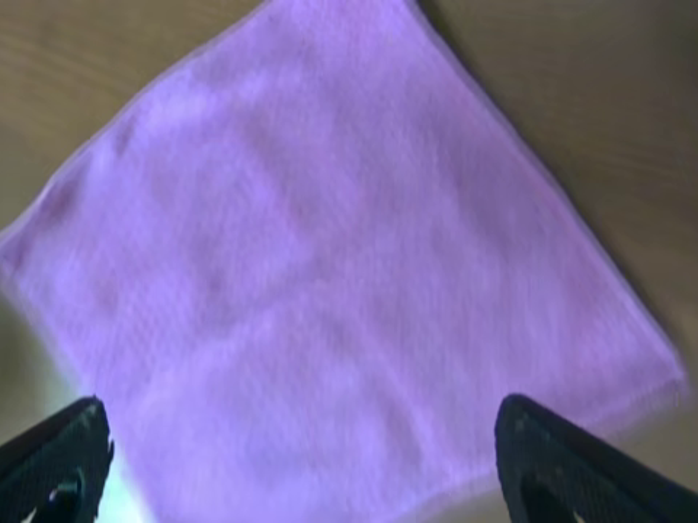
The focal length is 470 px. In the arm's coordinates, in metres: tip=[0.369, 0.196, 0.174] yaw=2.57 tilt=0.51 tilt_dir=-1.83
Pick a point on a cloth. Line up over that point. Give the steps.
Cloth: at (304, 268)
Where the gripper would land: (349, 335)
Offset right in the picture ≈ -0.027 m
Offset up in the picture ≈ 0.040 m
Picture right, in the arm's axes = (cos(yaw), sin(yaw)) = (cos(2.57), sin(2.57)) = (-0.841, 0.541)
Picture up, in the arm's axes = (-sin(yaw), cos(yaw)) = (-0.541, -0.841)
Move = offset right × picture right + offset up × picture up = -0.027 × (-0.841, 0.541) + 0.040 × (-0.541, -0.841) = (0.001, -0.048) m
New position = tip + move = (0.369, 0.196) + (0.001, -0.048) = (0.370, 0.148) m
Length of the move = √(0.001² + (-0.048)²) = 0.048 m
Lined up before the move (within 0.02 m)? 0.048 ≥ 0.02, so no
